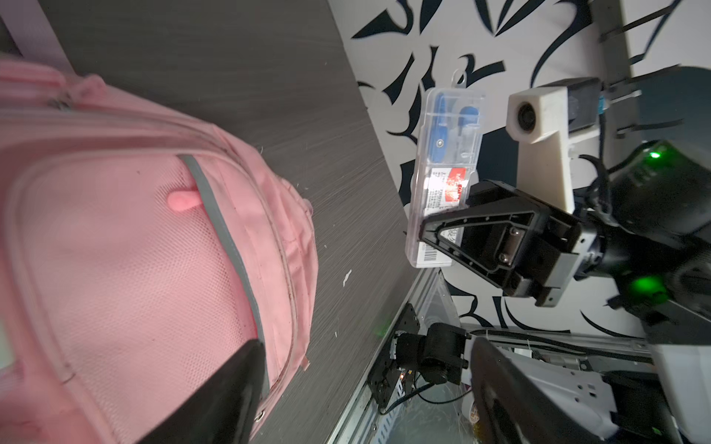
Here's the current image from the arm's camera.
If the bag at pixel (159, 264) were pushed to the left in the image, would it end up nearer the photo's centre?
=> no
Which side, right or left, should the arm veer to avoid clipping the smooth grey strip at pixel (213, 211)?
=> right
